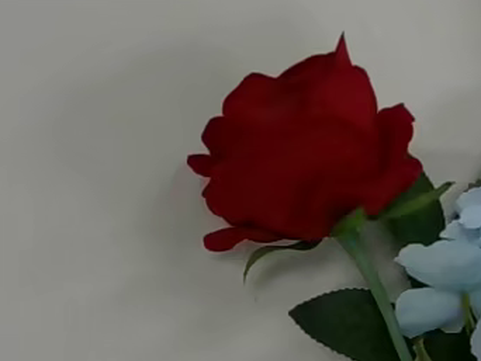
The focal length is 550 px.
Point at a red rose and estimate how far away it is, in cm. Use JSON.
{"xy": [314, 145], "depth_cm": 18.2}
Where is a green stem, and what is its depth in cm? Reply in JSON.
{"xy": [386, 309], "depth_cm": 23.1}
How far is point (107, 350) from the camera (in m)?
0.218
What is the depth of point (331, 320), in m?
0.241
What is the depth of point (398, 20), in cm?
27.4
